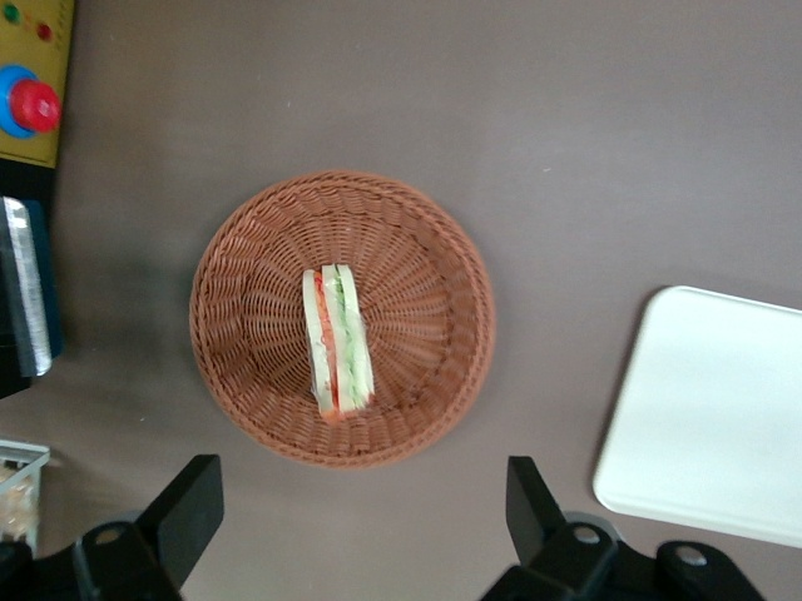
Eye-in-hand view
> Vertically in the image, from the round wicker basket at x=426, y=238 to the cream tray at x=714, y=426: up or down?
down
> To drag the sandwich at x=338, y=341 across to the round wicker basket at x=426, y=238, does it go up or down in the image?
up
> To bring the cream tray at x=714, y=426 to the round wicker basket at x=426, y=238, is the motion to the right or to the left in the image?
left
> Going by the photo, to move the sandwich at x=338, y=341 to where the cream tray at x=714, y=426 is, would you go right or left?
right
